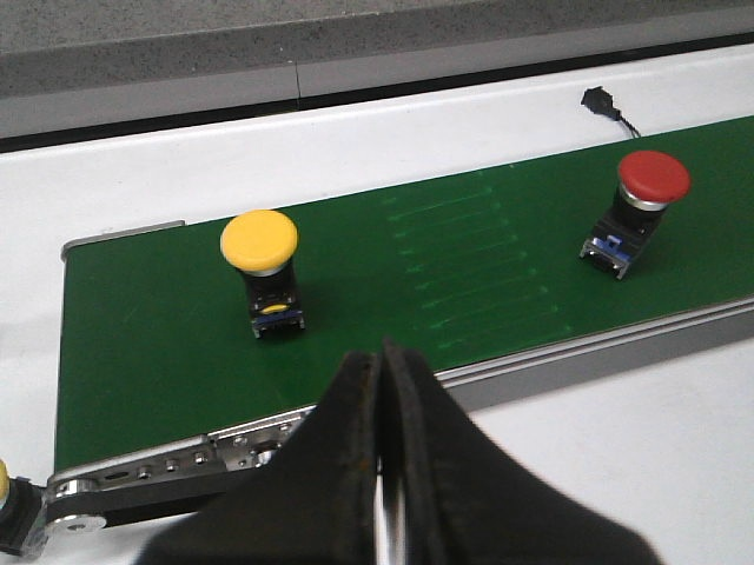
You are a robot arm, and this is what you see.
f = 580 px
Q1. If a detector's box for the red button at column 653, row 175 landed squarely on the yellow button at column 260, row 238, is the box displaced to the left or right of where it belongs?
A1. Left.

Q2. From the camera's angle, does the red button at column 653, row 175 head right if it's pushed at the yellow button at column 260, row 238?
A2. No.

